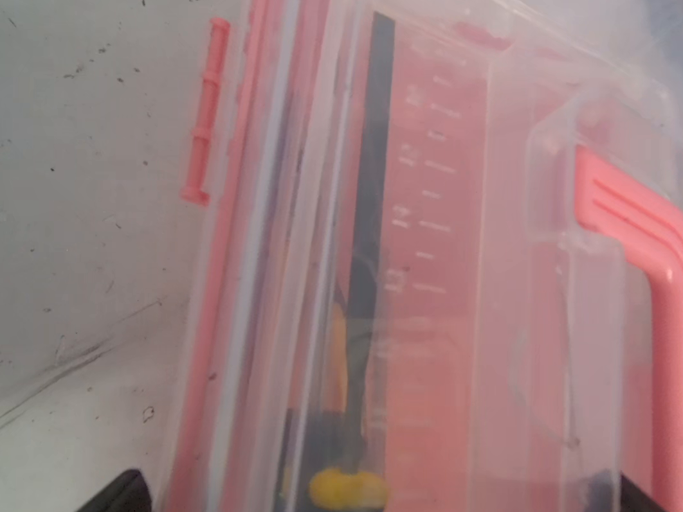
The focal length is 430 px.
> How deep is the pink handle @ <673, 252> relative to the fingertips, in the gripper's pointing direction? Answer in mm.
30 mm.
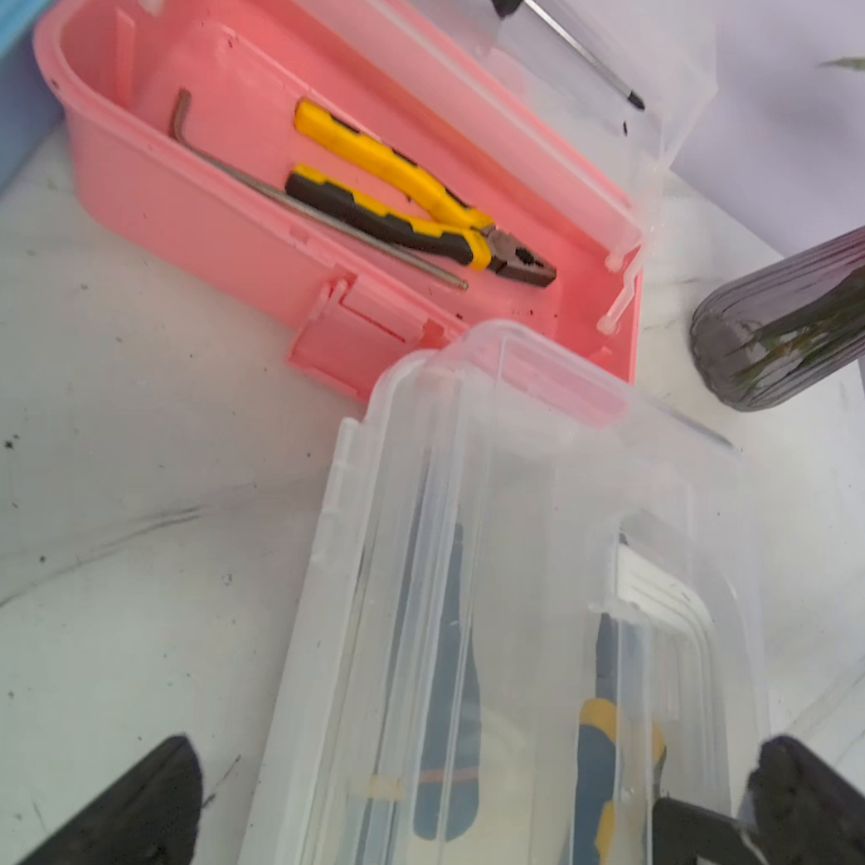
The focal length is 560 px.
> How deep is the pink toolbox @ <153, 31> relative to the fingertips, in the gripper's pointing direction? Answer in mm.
238 mm.
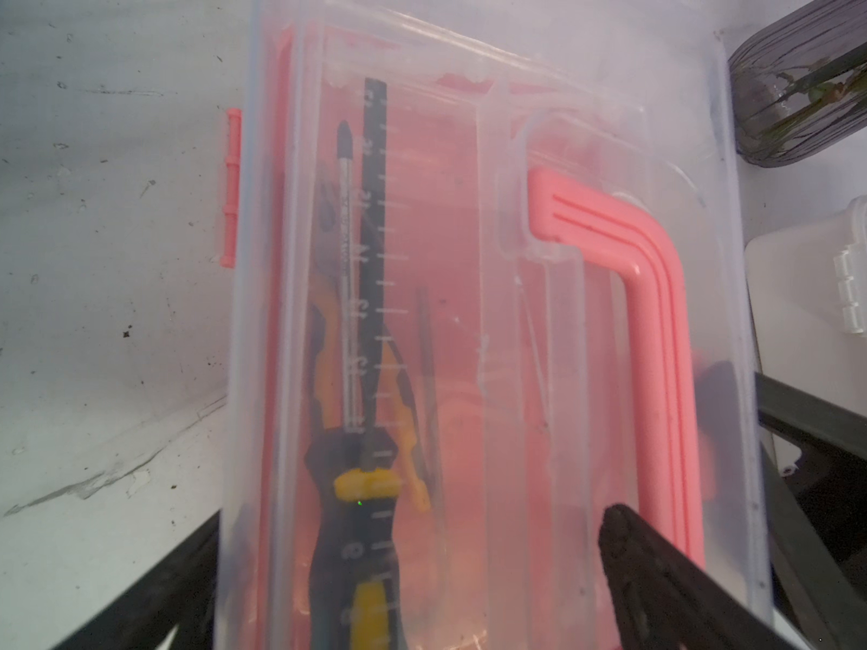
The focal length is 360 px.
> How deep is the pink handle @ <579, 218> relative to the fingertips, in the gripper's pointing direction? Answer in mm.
35 mm.
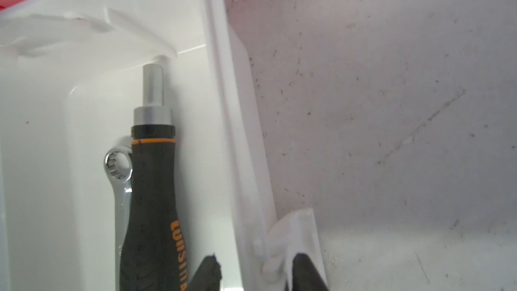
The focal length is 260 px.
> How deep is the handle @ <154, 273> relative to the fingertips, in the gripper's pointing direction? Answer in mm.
26 mm.
